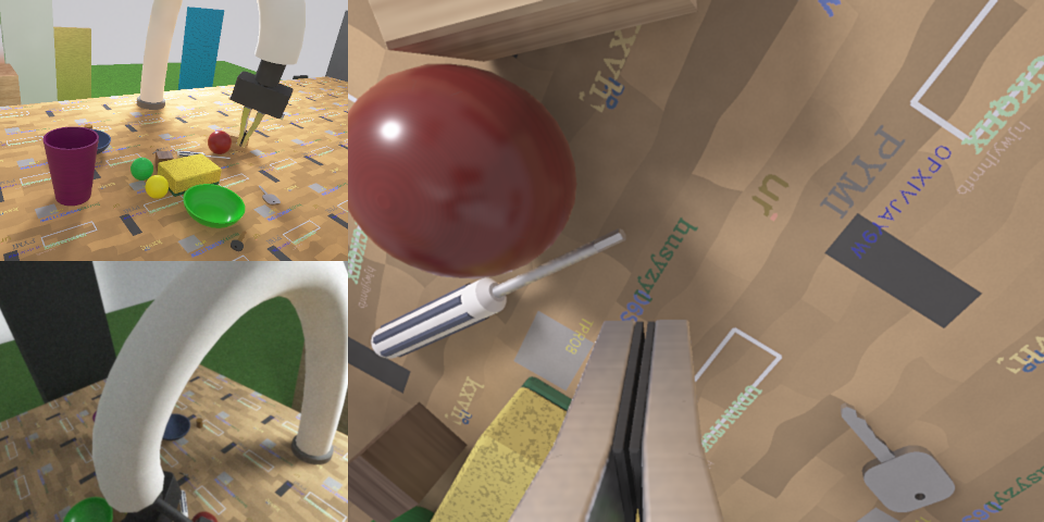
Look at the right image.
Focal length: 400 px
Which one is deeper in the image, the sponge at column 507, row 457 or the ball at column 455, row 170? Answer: Of the ball at column 455, row 170 and the sponge at column 507, row 457, the camera is farther from the sponge.
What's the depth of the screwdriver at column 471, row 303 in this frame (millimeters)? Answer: Along the camera's viewing axis, the screwdriver at column 471, row 303 is 139 millimeters out.
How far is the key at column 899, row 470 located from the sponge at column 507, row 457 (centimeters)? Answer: Straight-line distance, the key at column 899, row 470 to the sponge at column 507, row 457: 14.4 centimeters.
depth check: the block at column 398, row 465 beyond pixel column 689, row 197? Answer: Yes.
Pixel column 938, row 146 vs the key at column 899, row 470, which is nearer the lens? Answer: Of pixel column 938, row 146 and the key at column 899, row 470, the one in front from the camera's view is pixel column 938, row 146.
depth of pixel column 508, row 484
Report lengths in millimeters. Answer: Looking through the camera, pixel column 508, row 484 is about 141 millimeters away.
